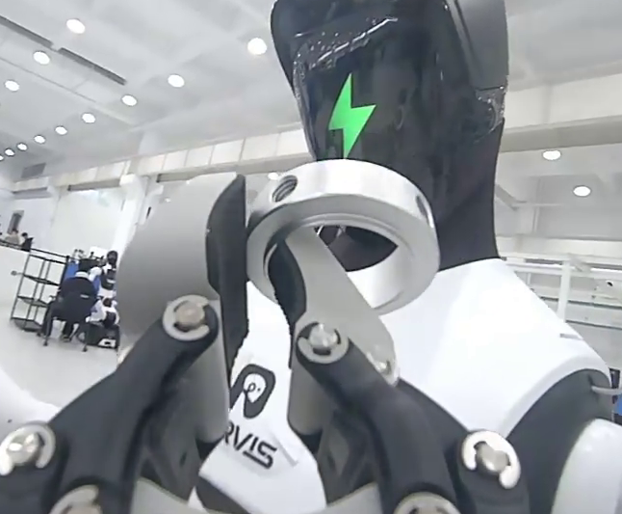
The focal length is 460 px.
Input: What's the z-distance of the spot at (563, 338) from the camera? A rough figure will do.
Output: 30 centimetres
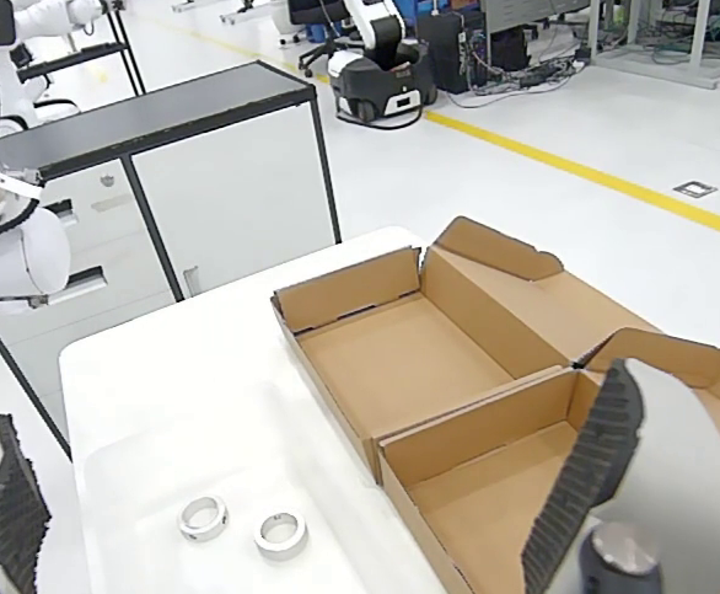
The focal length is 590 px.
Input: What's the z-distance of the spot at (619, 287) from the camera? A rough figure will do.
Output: 213 centimetres
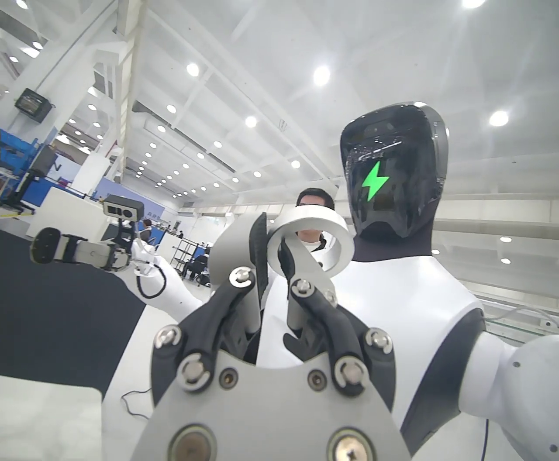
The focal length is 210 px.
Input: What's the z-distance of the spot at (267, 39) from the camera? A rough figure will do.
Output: 401 centimetres
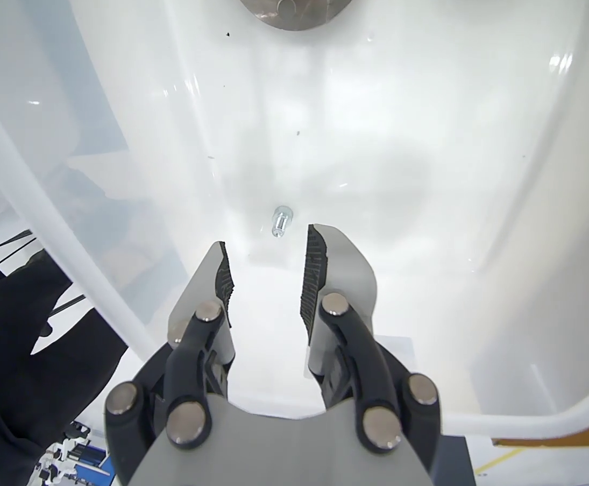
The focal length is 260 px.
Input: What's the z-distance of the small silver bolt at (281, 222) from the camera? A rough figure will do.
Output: 16 centimetres
